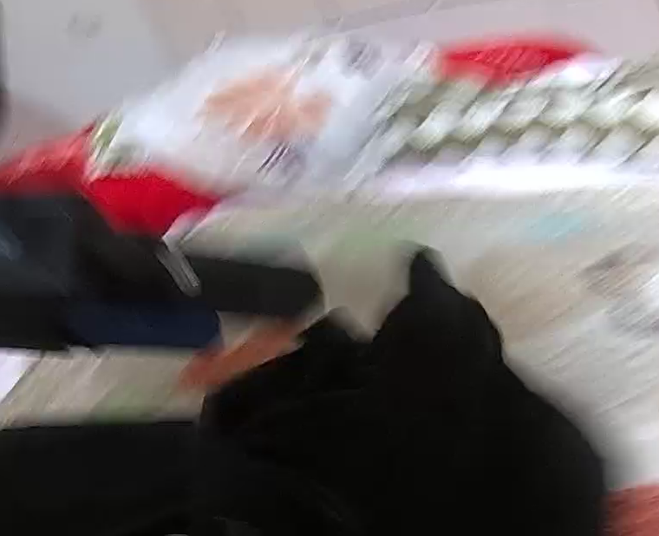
What's the distance to the spot at pixel (117,148) from the camera position?
A) 1094 mm
B) 734 mm
B) 734 mm
Say the depth of the spot at pixel (221,287).
A) 211 mm
B) 43 mm
C) 74 mm
D) 125 mm
D) 125 mm
the spot at pixel (154,508) or the spot at pixel (629,212) nearer to camera
A) the spot at pixel (154,508)
B) the spot at pixel (629,212)
A) the spot at pixel (154,508)
Guess how far the spot at pixel (335,284) is from the lens.
A) 912 mm
B) 441 mm
B) 441 mm
Tell me the distance from the camera to the spot at pixel (184,203).
A) 788 mm
B) 425 mm
A) 788 mm
Please determine how far apart the spot at pixel (117,148) and the spot at pixel (629,212) are.
A) 2974 mm
B) 6337 mm
C) 1396 mm
D) 655 mm
D) 655 mm
how far away is the spot at pixel (503,98) from the camera in this shot
A) 2650 mm
B) 5619 mm
C) 589 mm
D) 1250 mm
C) 589 mm
